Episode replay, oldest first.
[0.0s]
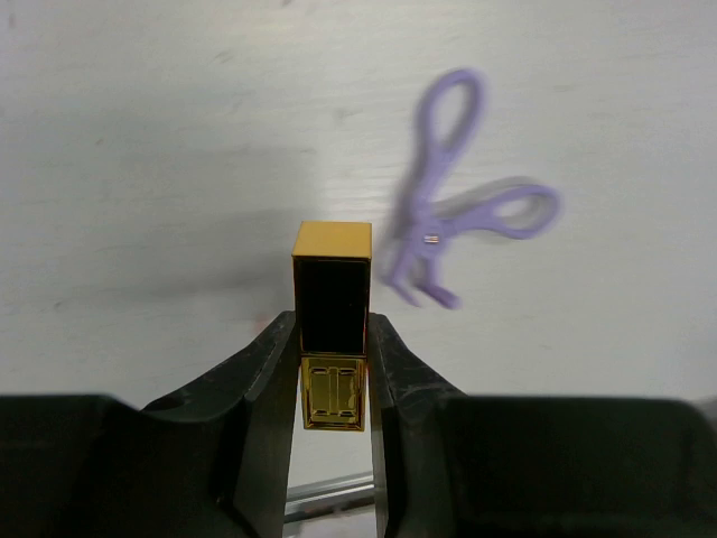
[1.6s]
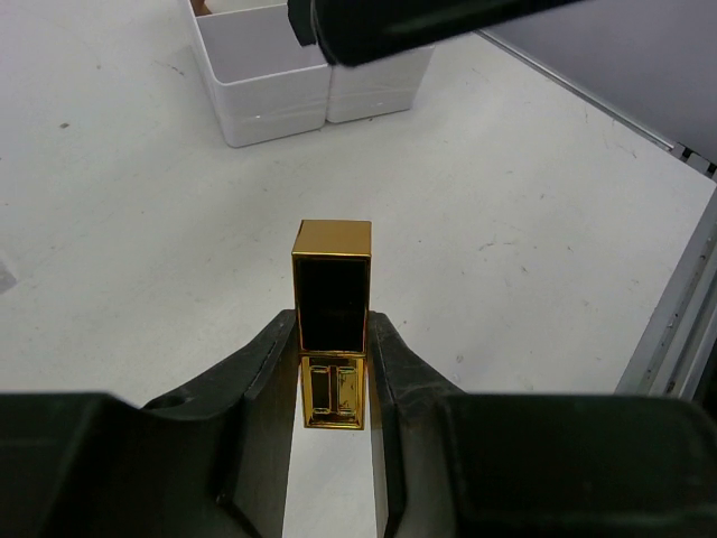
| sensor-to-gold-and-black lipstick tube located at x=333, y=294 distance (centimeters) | 13.1 |
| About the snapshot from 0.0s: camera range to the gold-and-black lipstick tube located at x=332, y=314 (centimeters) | 13.6 |
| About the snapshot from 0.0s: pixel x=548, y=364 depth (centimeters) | 26.2 |
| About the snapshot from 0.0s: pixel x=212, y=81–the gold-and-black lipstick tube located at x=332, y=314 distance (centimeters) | 10.3 |
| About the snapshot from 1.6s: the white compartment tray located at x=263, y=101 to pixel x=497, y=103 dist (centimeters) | 24.6 |
